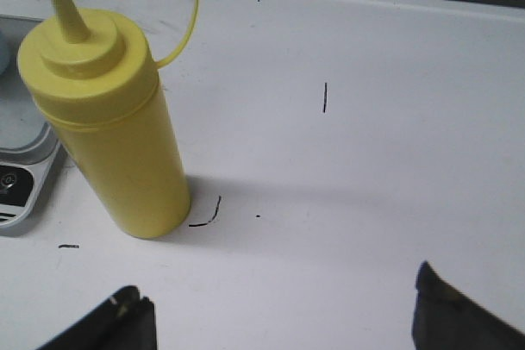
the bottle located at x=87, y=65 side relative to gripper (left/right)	Left.
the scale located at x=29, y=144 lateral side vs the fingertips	Left.
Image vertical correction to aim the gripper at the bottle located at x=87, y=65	Up.
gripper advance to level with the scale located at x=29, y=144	225mm.
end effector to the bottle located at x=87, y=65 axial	104mm.
